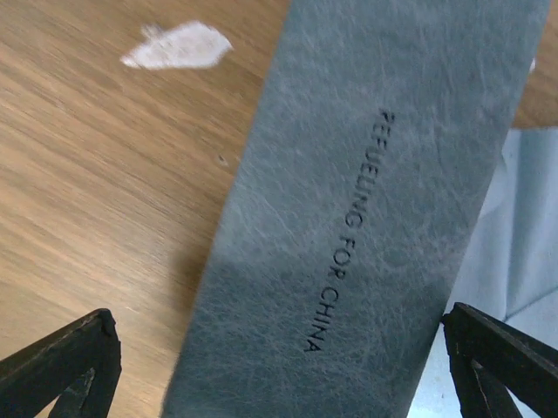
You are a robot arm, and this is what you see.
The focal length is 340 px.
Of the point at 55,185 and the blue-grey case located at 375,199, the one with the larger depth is the point at 55,185.
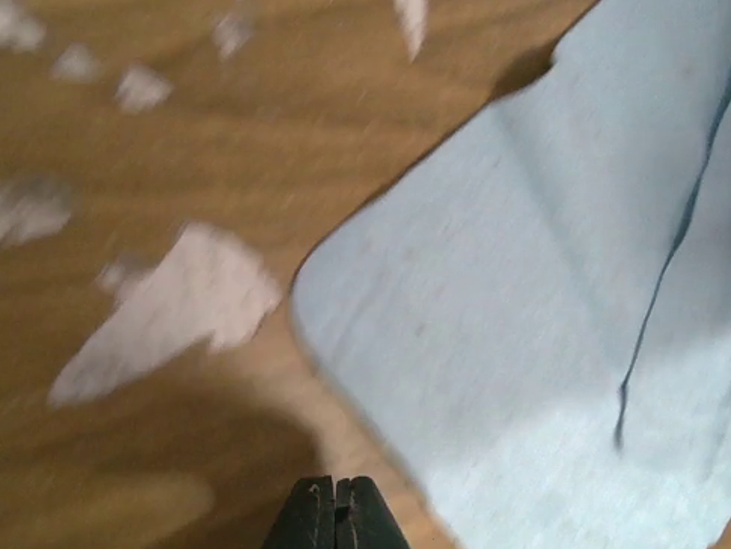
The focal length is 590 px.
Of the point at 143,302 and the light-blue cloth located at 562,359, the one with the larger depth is the light-blue cloth located at 562,359.
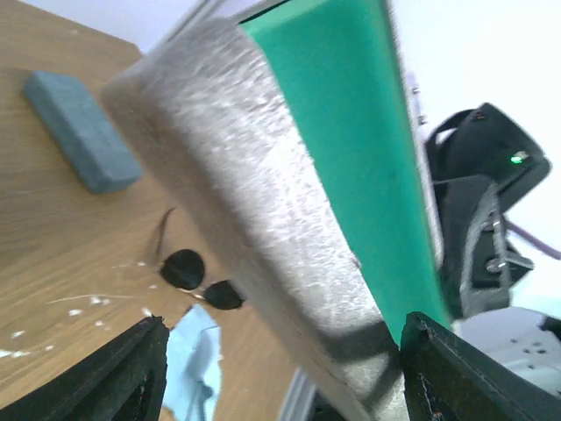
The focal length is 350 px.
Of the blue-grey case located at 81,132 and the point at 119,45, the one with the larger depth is the point at 119,45.
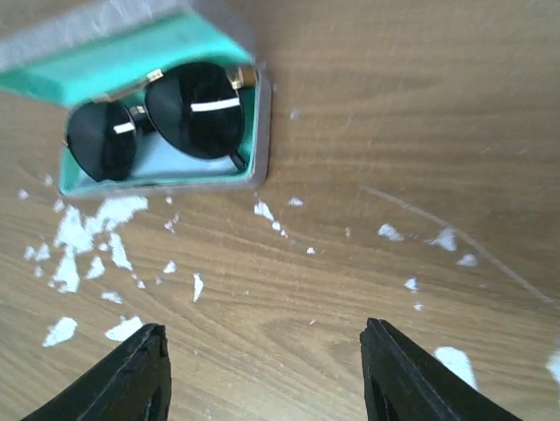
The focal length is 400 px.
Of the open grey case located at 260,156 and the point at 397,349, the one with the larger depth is the open grey case located at 260,156.
